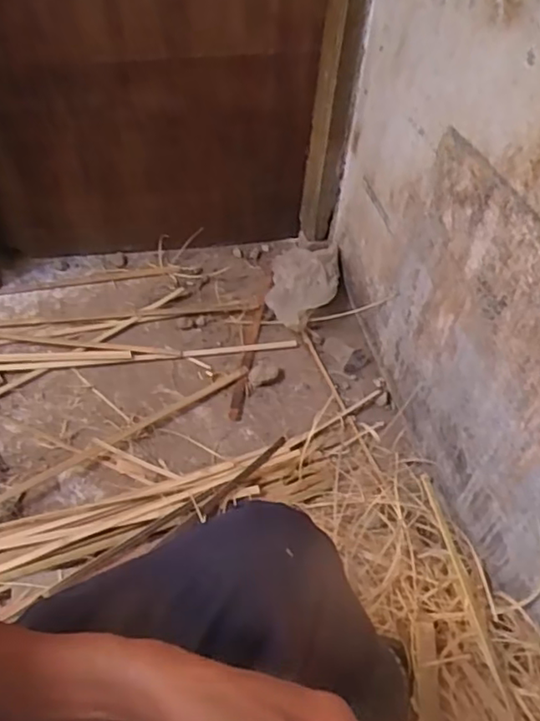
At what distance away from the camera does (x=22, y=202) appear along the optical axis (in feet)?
4.533

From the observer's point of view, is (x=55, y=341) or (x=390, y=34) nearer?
(x=390, y=34)

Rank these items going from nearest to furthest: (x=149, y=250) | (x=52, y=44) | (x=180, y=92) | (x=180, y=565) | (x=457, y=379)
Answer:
(x=180, y=565), (x=457, y=379), (x=52, y=44), (x=180, y=92), (x=149, y=250)

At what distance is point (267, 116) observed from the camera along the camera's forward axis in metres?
1.422

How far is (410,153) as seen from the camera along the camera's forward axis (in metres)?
1.138

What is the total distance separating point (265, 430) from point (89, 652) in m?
0.875

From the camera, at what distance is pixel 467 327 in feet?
3.320

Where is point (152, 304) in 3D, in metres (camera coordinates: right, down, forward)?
(-0.287, -0.138, 1.471)

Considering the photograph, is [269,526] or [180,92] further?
[180,92]

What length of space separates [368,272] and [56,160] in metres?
0.748

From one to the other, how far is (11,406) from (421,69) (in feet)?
3.396

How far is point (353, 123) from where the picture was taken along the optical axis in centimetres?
135.2

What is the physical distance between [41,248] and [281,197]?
622 mm

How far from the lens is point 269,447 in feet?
3.820

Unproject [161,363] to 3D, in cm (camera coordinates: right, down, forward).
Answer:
(-24.2, 0.7, 134.7)

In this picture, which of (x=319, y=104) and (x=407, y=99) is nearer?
(x=407, y=99)

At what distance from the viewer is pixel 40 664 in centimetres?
37.5

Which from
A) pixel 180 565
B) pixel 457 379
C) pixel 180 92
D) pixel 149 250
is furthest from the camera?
pixel 149 250

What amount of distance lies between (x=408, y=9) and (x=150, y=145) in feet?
2.041

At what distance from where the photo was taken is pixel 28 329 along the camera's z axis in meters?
1.372

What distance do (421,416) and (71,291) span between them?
34.22 inches

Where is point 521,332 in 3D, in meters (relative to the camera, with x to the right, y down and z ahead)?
(0.357, -0.040, 0.875)

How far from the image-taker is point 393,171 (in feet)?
4.000
